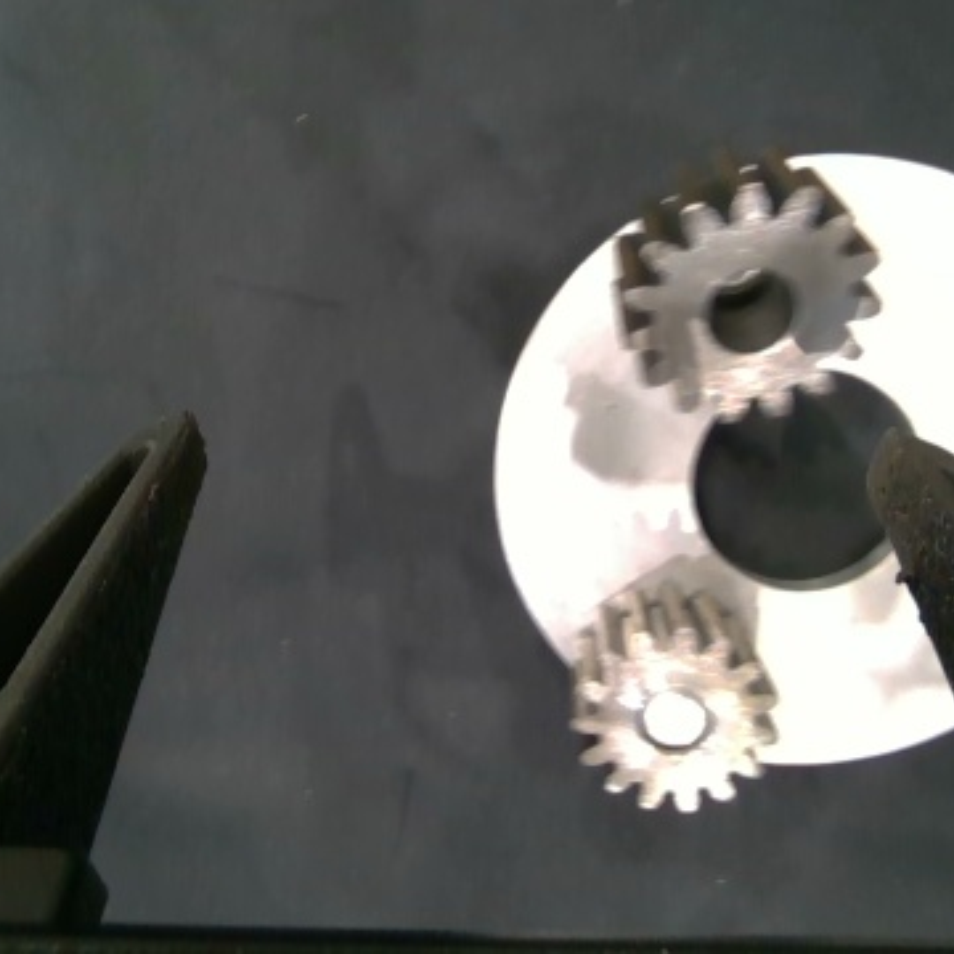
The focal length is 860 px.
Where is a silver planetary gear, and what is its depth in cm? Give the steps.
Position in the image: (764, 253)
Edge pixels: (624, 300), (875, 300)
Size in the image = 875 − 624 = 251 px
Physical size ≈ 4.1 cm
Distance from the camera = focal length × physical size ÷ size in the image = 860 × 4.1 ÷ 251 = 14.0 cm
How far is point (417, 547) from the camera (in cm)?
20.9
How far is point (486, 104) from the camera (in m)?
0.186
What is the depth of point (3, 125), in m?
0.200
